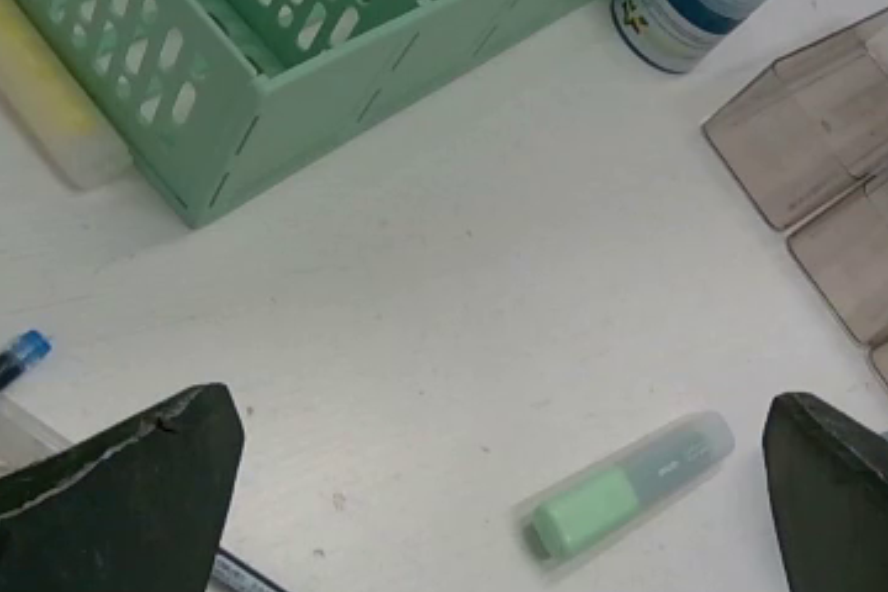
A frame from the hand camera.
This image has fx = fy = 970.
[request] Turn the picture upside down. Is the green highlighter near (590, 504) now to the right or left of the yellow highlighter near (87, 151)?
[reply] left
[request] Would a leftward sideways sweep of the gripper, in the camera's view, be the direction that could clip the yellow highlighter near (87, 151)?
[reply] yes
[request] If every pixel's x were replaced by width minus x, which side would the green highlighter near (590, 504) land on, left or right?
[reply] left
